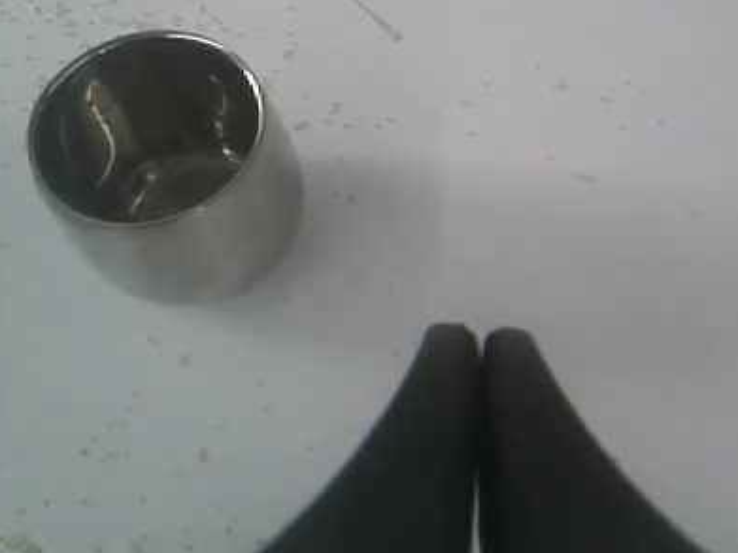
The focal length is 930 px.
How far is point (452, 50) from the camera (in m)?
0.413
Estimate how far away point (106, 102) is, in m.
0.324
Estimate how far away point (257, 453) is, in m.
0.325
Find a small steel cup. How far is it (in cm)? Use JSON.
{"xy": [161, 148], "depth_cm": 35.9}
